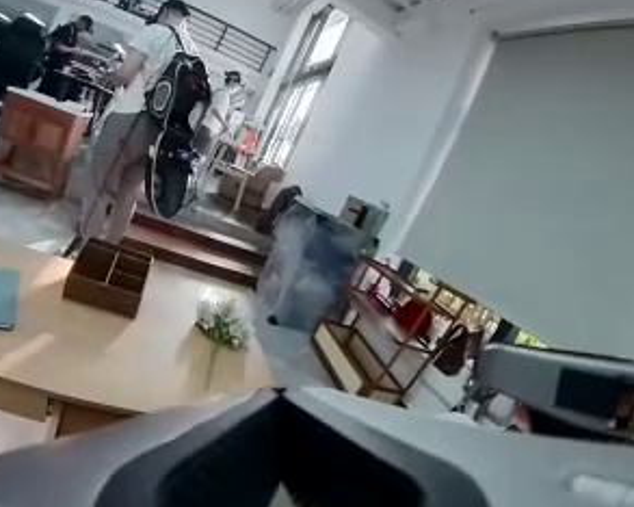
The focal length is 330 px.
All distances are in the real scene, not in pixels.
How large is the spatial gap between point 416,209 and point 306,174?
5.273 feet

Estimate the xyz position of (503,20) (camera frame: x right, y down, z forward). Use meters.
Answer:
(1.351, -1.570, 1.824)

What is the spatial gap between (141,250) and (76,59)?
3220 millimetres

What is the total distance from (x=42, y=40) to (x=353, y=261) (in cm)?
363.9

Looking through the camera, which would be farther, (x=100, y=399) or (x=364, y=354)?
(x=364, y=354)

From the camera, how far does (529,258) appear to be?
153.7 cm

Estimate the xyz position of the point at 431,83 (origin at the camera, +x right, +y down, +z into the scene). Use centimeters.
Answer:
(87.5, -123.2, 218.7)

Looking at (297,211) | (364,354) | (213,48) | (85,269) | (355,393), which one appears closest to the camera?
(85,269)

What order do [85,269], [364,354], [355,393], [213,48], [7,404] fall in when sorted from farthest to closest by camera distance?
[213,48], [364,354], [355,393], [85,269], [7,404]

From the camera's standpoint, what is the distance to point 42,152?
1.772m

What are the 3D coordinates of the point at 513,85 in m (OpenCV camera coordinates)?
(1.278, -1.026, 1.785)

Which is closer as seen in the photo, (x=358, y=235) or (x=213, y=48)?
(x=358, y=235)

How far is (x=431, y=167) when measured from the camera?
2.131 metres

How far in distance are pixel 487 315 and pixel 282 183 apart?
114.10 inches

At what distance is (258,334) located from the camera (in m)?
1.885

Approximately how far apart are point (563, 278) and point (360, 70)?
9.119ft

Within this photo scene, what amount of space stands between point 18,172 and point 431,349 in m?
3.068

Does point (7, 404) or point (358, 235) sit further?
point (358, 235)

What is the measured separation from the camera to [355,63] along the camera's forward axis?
3247 millimetres

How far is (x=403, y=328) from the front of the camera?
5.734ft

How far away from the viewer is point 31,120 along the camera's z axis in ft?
5.411

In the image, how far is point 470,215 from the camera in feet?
6.170

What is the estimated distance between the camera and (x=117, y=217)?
5.158 feet
